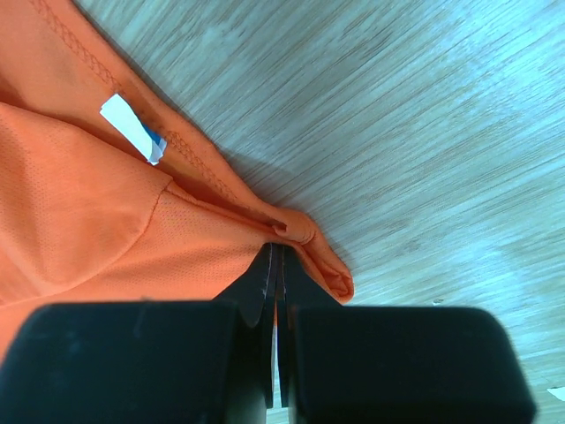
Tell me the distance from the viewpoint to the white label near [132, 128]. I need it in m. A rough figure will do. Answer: The camera sees the white label near [132, 128] at a depth of 0.12 meters.
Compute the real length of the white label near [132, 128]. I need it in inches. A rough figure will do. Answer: At full length, the white label near [132, 128] measures close to 1 inch.
